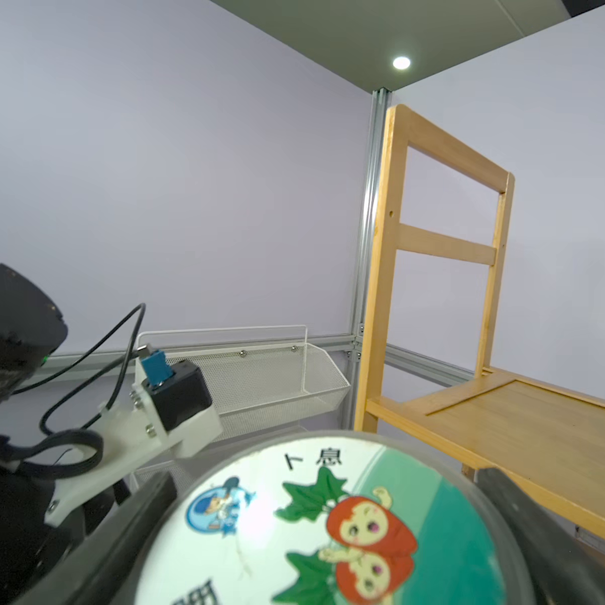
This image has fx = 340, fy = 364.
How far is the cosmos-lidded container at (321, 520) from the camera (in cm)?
7.9
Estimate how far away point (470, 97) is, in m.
0.627
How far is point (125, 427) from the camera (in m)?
0.196
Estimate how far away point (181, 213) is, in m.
0.543
